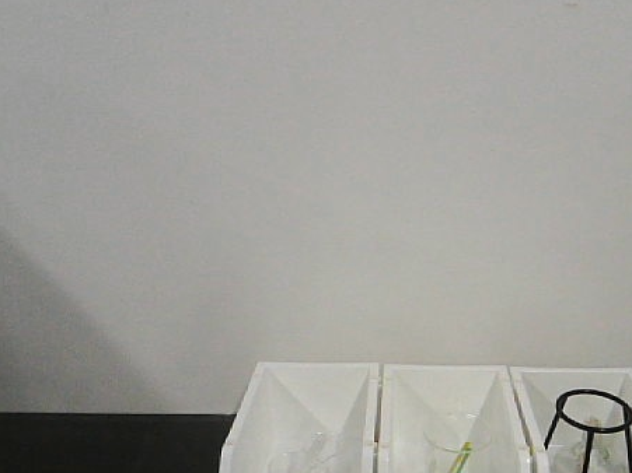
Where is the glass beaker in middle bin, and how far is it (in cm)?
(457, 445), 88.0 cm
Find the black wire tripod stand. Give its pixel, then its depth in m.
(572, 393), 0.852 m
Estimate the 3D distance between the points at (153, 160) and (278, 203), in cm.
15.7
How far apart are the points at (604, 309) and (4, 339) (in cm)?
79.6
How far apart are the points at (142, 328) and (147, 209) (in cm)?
16.4
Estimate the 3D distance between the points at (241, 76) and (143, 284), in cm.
29.6
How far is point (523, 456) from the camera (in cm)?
70.2
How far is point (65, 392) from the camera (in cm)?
96.3
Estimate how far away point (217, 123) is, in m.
0.805
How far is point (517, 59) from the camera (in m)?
0.772
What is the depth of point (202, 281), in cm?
88.1
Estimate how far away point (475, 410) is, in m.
0.870
